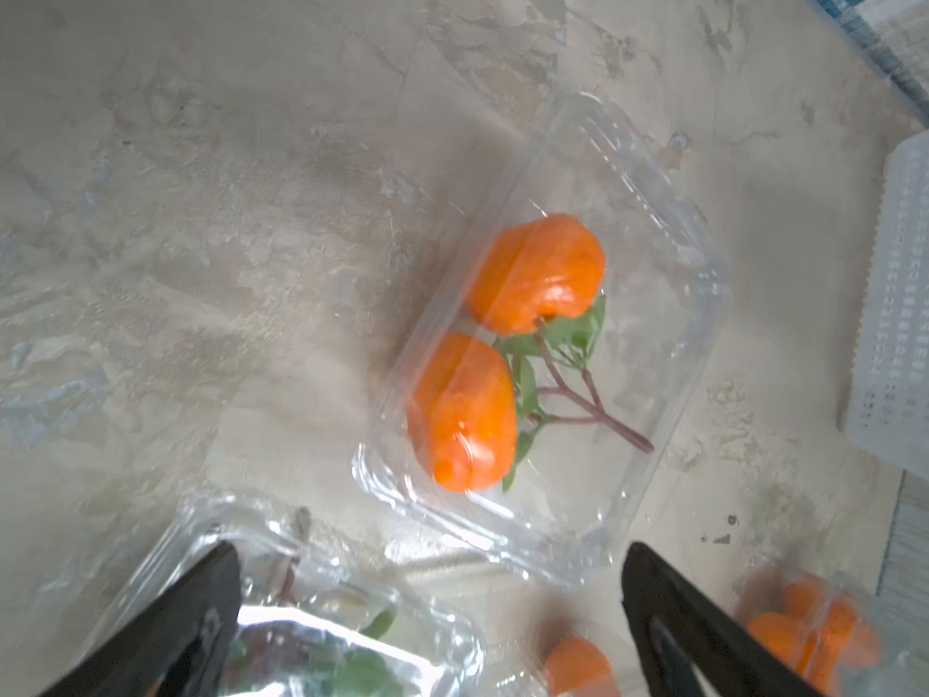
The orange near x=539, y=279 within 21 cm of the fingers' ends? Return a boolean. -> True
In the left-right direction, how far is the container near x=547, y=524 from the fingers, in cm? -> 7.1 cm to the right.
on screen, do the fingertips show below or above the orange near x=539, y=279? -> Below.
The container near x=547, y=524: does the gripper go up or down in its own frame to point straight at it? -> Down.
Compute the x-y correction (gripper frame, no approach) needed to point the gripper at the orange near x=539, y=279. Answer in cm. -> 4.3 cm to the right, 3.6 cm up.
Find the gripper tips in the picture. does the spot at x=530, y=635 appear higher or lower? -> Lower.
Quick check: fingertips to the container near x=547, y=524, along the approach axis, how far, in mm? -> 108 mm.
